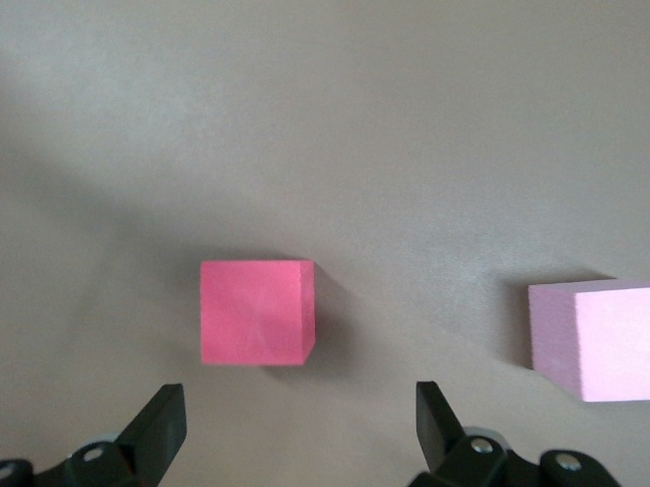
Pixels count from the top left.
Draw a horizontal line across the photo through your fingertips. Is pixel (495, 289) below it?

no

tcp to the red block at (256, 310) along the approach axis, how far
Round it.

6 centimeters

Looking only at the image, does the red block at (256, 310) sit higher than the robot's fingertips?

yes

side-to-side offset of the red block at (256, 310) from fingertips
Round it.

3 centimeters to the left

